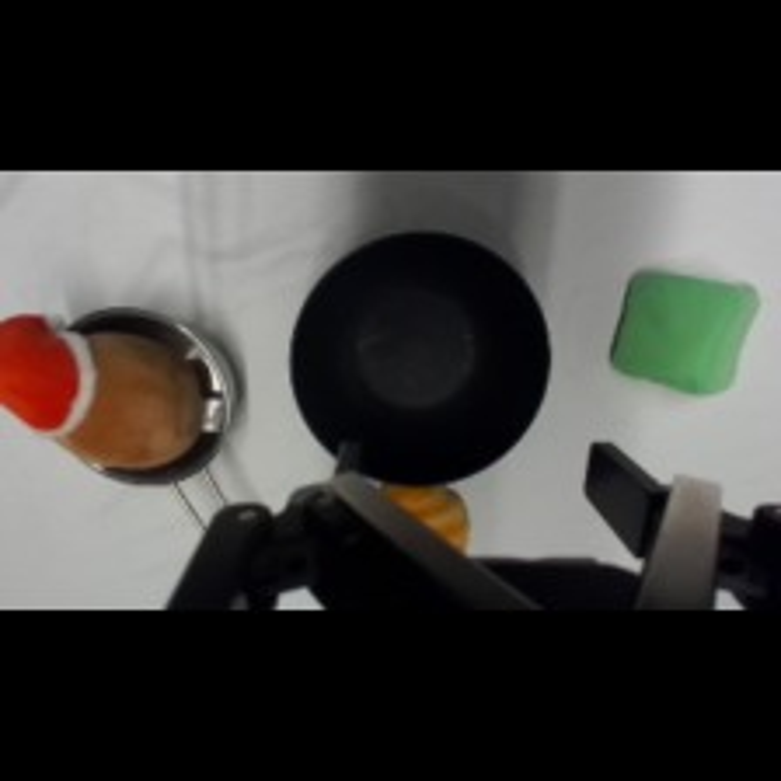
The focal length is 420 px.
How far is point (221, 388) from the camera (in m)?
0.308
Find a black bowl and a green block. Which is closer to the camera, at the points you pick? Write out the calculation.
Black bowl: at (430, 353), depth ≈ 34.0 cm
Green block: at (685, 336), depth ≈ 30.4 cm
Compare the depths: 30.4 < 34.0
Answer: green block
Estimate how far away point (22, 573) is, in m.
0.391
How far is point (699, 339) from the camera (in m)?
0.300
